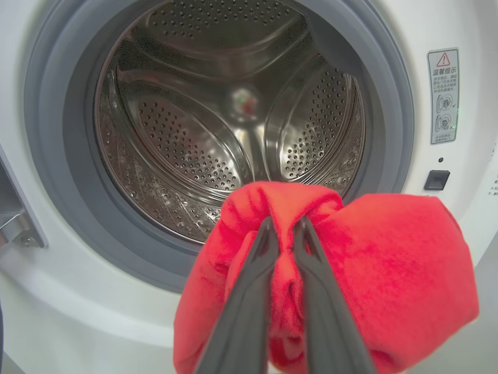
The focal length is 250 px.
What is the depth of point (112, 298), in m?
0.294
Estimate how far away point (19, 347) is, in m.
0.297
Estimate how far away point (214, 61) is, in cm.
48.3
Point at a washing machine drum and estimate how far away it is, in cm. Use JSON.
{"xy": [226, 104], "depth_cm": 54.7}
